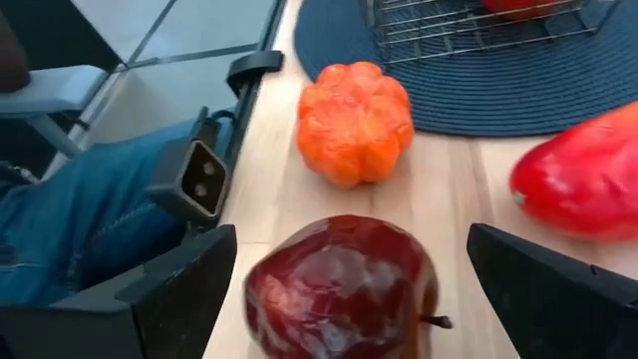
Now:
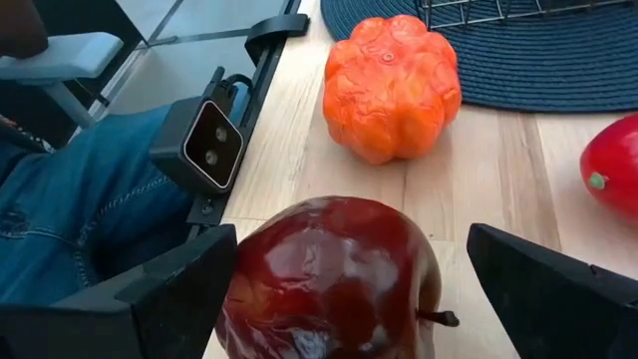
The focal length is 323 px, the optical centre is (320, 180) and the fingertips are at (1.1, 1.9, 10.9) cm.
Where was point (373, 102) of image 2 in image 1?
[338, 139]
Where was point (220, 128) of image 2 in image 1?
[208, 163]
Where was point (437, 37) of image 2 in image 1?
[389, 80]
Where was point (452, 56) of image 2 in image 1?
[403, 96]
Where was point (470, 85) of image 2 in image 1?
[424, 114]
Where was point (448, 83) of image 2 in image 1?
[400, 120]
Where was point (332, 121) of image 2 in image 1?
[306, 154]
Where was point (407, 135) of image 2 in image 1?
[368, 165]
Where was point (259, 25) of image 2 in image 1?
[239, 61]
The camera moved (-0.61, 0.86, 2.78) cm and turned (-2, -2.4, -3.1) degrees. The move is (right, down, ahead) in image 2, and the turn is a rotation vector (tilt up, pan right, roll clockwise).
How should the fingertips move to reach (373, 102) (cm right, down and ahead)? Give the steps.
Match in image 1: (338, 139)
Lens distortion: small
With the camera's turn undone = (338, 139) rotated by (2, 2.4, 3.1) degrees = (354, 129)
Parallax in y = 129 - 102 = 27 px
Pixels from centre = 129 - 180 = -51 px
Depth = (focal length * move down - pixels from centre * move ahead) / parallax = (323 * 0.86 - (-51) * 2.78) / 27 = (277.78 - (-141.78)) / 27 = 419.56 / 27 = 15.5 cm
Right of the camera = (x - centre x) * depth / focal length = (373 - 320) * 15.5 / 323 = 2.5 cm
Down from the camera = (y - centre y) * depth / focal length = (102 - 180) * 15.5 / 323 = -3.7 cm
From the fingertips = (right, down, depth) - fingertips = (2.5, -3.7, 15.5) - (1.1, 1.9, 10.9) = (1.4, -5.6, 4.6) cm
If I closed now, would that point be between the fingertips? no
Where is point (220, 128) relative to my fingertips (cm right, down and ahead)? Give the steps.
Match in image 1: (208, 163)
Lens distortion: small
With the camera's turn undone = (208, 163) rotated by (2, 2.4, 3.1) degrees = (224, 146)
Parallax in y = 146 - 128 = 18 px
Pixels from centre = 146 - 180 = -34 px
Depth = (focal length * move down - pixels from centre * move ahead) / parallax = (323 * 0.86 - (-34) * 2.78) / 18 = (277.78 - (-94.52)) / 18 = 372.3 / 18 = 20.7 cm
Right of the camera = (x - centre x) * depth / focal length = (220 - 320) * 20.7 / 323 = -6.4 cm
Down from the camera = (y - centre y) * depth / focal length = (128 - 180) * 20.7 / 323 = -3.3 cm
From the fingertips = (right, down, depth) - fingertips = (-6.4, -3.3, 20.7) - (1.1, 1.9, 10.9) = (-7.5, -5.2, 9.8) cm
If I closed now, would that point be between the fingertips? no
